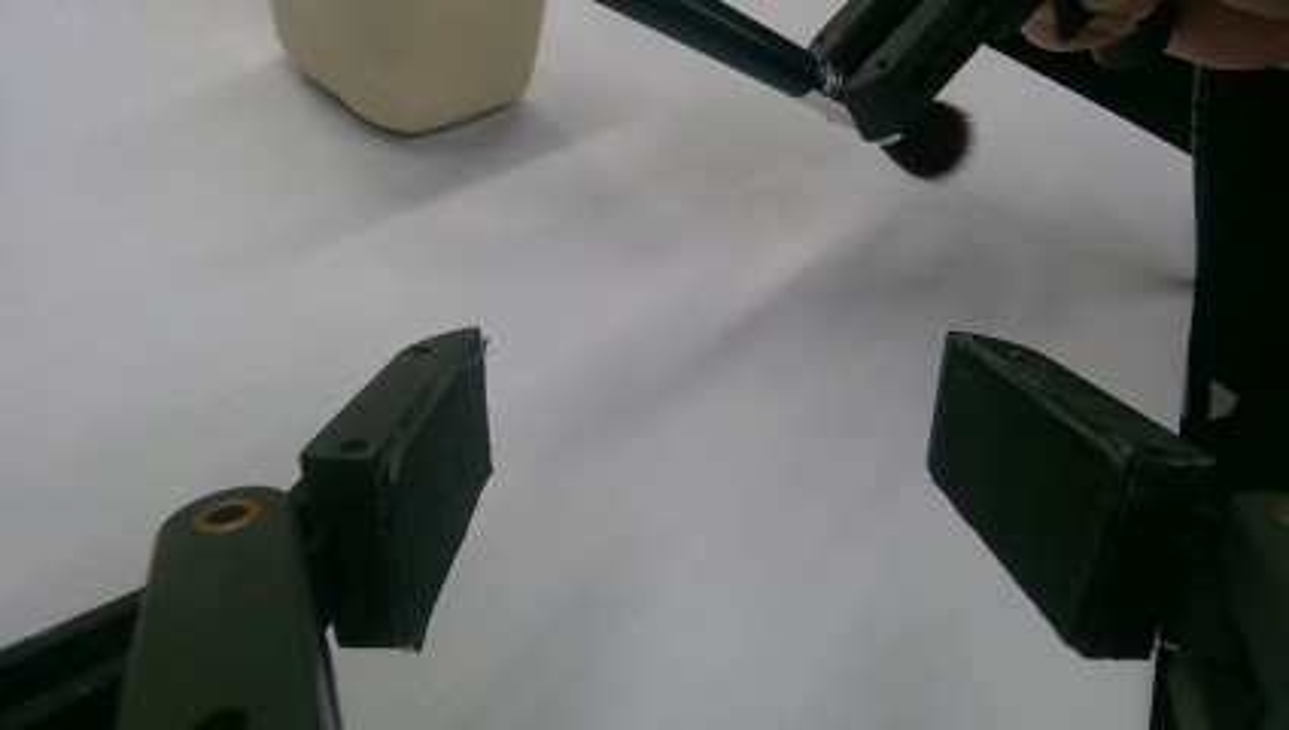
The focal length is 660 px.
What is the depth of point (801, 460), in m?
0.209
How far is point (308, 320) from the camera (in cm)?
19.2
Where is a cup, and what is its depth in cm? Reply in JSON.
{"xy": [408, 53], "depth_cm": 22.2}
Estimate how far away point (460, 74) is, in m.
0.244
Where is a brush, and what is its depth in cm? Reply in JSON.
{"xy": [761, 53], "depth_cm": 16.7}
